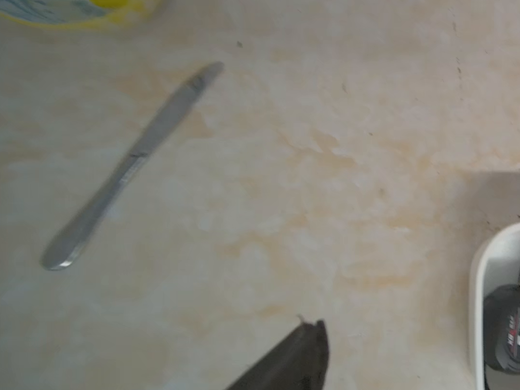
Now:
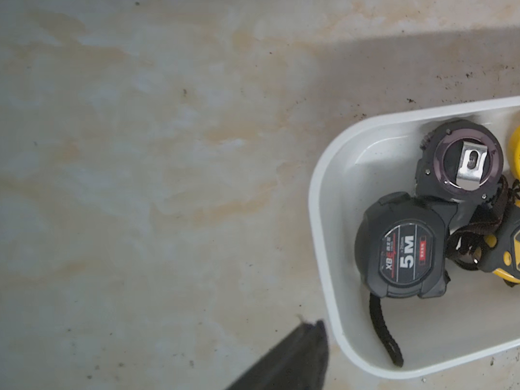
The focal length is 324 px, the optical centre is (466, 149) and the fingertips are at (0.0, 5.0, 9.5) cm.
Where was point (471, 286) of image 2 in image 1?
out of view
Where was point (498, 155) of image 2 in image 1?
out of view
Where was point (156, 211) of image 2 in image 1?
[339, 274]
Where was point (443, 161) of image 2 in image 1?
out of view
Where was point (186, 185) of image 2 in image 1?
[364, 257]
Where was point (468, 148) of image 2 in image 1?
out of view
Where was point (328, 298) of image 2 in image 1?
[478, 358]
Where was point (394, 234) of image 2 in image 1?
[515, 315]
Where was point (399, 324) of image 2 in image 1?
out of view
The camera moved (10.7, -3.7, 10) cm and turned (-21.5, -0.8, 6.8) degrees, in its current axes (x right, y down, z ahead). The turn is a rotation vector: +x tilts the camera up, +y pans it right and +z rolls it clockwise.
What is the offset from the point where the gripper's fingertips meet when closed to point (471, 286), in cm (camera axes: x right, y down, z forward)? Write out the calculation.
Same point in image 1: out of view, so can't triangulate
Depth ≈ 26.3 cm
Right of the camera ≈ 0.4 cm
Down from the camera ≈ 10.3 cm
From the fingertips = (right, down, depth) − fingertips = (0.4, 10.3, 26.3) − (0.0, 5.0, 9.5) = (0.4, 5.3, 16.8) cm
If I closed now, would that point be between the fingertips? no
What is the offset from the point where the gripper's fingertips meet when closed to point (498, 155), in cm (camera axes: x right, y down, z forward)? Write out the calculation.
Same point in image 1: out of view, so can't triangulate
Depth ≈ 24.0 cm
Right of the camera = (x − centre x) × depth ÷ focal length = (498 − 466) × 24.0 ÷ 324 = 2.4 cm
Down from the camera = (y − centre y) × depth ÷ focal length = (155 − 149) × 24.0 ÷ 324 = 0.4 cm
From the fingertips = (right, down, depth) − fingertips = (2.4, 0.4, 24.0) − (0.0, 5.0, 9.5) = (2.4, -4.6, 14.5) cm
If I closed now, would that point be between the fingertips? no
